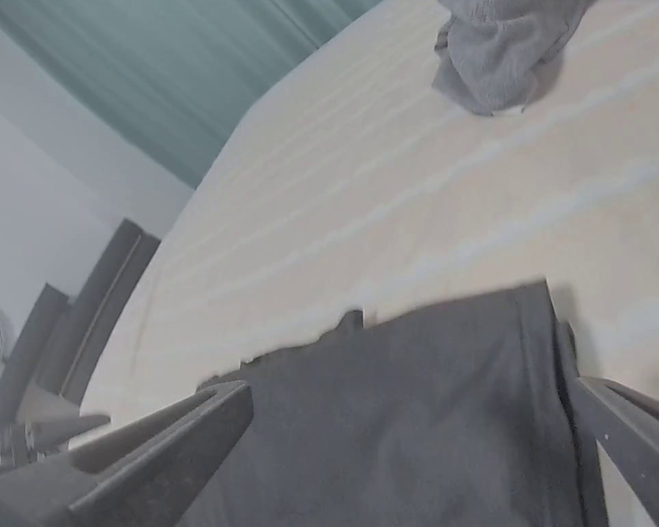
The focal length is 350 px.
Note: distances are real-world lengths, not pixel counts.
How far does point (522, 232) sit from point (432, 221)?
0.073 metres

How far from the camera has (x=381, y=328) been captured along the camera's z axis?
7.91 inches

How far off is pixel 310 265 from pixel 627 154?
27.1 cm

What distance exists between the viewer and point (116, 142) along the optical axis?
226.2 cm

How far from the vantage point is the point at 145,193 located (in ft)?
7.795

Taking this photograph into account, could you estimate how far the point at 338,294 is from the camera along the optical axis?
0.281 metres

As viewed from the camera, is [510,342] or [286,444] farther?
[286,444]

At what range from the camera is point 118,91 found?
197.0 cm

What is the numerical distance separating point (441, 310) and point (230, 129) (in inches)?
84.14

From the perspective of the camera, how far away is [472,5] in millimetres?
212

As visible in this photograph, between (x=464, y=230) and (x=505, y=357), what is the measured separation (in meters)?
0.098

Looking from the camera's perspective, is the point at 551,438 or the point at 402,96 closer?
the point at 551,438

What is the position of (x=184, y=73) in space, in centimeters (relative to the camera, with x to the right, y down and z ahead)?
(-83.5, -100.1, 174.7)

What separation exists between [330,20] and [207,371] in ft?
4.866

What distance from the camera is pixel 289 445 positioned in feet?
0.683

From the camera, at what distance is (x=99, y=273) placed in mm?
2127

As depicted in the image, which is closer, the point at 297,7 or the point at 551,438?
the point at 551,438

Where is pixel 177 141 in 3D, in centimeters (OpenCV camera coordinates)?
(-103.6, -77.5, 223.8)

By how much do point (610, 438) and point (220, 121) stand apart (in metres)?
2.235

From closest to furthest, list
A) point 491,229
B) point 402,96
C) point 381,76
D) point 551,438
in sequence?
point 551,438, point 491,229, point 402,96, point 381,76

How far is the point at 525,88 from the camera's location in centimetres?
21.2

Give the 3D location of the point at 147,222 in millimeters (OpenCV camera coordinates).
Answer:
(-1264, -249, 2361)

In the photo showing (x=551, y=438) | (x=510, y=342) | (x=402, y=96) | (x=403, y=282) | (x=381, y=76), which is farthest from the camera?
(x=381, y=76)
